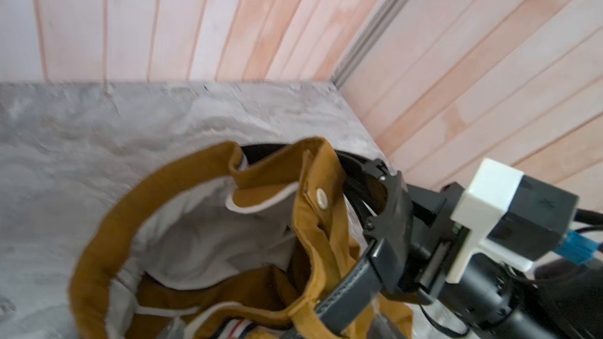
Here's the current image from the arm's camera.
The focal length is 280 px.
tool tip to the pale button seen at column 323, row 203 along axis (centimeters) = 11
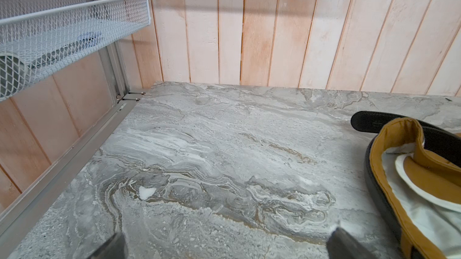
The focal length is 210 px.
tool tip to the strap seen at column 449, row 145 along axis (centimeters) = 16
